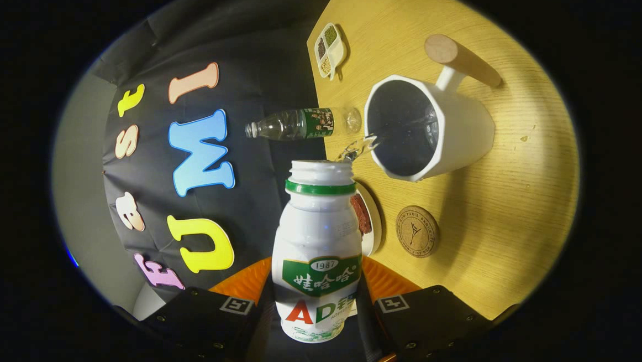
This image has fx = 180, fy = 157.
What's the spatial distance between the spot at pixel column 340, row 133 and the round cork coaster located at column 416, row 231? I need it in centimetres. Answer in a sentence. That's roughly 23.9 cm.
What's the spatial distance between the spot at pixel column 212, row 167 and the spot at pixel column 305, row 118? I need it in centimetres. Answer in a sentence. That's roughly 48.2 cm.
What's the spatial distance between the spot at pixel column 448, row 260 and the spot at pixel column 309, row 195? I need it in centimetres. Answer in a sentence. That's roughly 22.1 cm.
